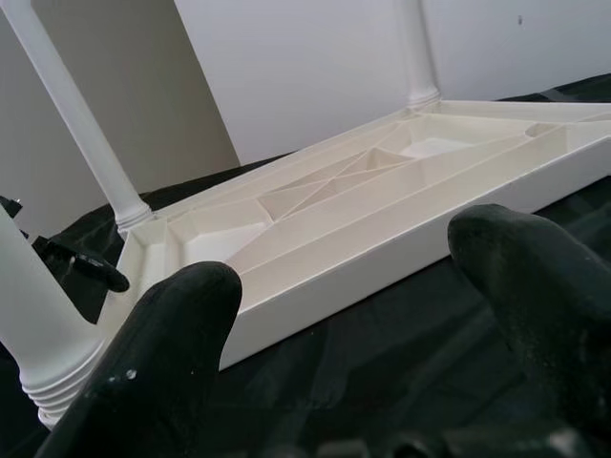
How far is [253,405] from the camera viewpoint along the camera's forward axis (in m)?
0.191

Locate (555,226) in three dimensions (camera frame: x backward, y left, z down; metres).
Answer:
(-0.077, -0.049, 0.001)

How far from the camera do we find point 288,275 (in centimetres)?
23.9

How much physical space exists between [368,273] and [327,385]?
0.070m

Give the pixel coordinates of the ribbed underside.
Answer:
[382,191]

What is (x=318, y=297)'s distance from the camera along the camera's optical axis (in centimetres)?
22.4

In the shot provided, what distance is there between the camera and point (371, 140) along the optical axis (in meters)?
0.518

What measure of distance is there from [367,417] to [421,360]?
0.038m

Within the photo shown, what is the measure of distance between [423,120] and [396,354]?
1.257 ft

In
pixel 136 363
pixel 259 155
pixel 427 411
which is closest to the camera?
pixel 136 363

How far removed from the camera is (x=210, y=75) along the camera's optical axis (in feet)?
2.347

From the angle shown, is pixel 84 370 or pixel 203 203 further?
pixel 203 203

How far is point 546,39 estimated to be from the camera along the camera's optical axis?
0.531m

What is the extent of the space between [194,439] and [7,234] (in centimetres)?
18.2

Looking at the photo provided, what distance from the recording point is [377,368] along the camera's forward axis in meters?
0.186

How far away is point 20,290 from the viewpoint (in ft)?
0.642

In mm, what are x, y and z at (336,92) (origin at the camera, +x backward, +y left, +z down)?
(-662, -51, -226)

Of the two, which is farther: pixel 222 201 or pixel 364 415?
pixel 222 201
